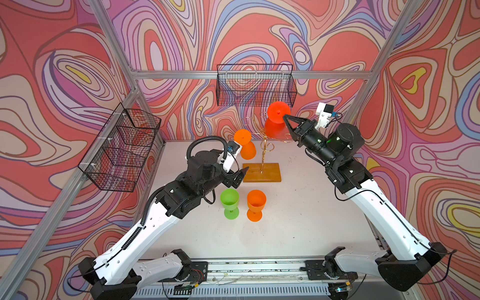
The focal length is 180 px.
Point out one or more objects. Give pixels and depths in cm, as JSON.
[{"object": "green wine glass", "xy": [230, 196], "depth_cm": 83.7}]
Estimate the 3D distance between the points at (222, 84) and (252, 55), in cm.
21.3
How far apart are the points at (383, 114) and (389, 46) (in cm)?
29.9
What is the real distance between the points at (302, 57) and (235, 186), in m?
0.734
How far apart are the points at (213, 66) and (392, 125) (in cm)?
87.3
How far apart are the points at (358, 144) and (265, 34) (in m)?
0.681
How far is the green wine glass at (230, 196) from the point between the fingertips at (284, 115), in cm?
44.0
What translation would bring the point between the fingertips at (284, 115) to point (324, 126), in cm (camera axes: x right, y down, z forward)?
11.2, 4.1, -4.2
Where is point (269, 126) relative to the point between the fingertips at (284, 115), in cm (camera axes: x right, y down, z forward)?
-3.1, 1.4, 13.0
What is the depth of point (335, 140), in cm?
45.4
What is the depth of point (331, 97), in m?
1.058
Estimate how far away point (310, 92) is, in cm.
104.0
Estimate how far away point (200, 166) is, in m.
0.432
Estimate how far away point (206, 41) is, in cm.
84.1
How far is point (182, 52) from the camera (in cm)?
86.9
